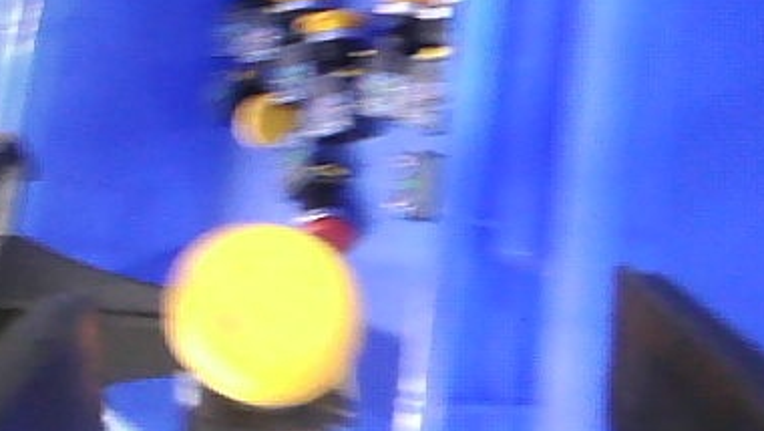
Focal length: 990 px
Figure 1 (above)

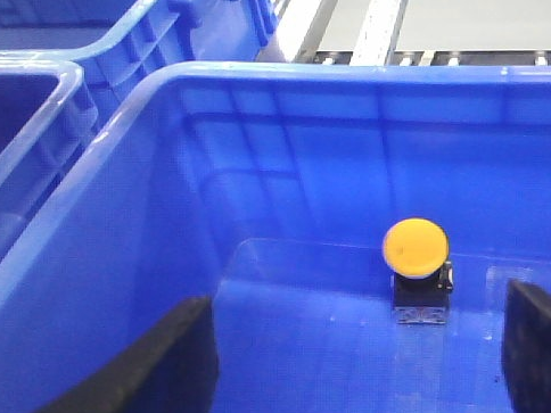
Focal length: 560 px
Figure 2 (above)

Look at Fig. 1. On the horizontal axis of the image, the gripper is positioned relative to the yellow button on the right.
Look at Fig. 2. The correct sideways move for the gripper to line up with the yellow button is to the right.
